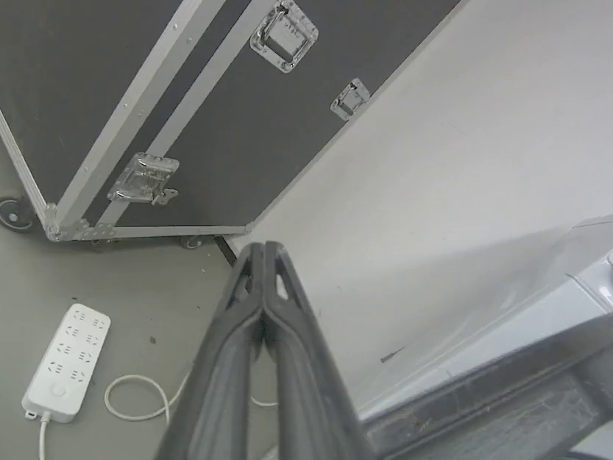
Prompt: Say whether the white power strip at (x=65, y=363) sits closer to the lens than the surface at (x=140, y=343) does.
Response: Yes.

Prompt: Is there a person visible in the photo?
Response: No, there is no person visible in the photo.

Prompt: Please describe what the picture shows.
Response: The picture shows a gripper pointing towards a grey floor beside a white wall, with a dark, metal-edged case on wheels, a white power strip and a white cable nearby.

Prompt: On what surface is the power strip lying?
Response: On the grey floor.

Prompt: How far away does the surface at (x=10, y=249) sit from the point where this was shot (cm)?
Response: 76.7 centimeters.

Prompt: Which is further off, the surface at (x=98, y=267) or the black flight case at (x=154, y=84)?
Response: The surface at (x=98, y=267).

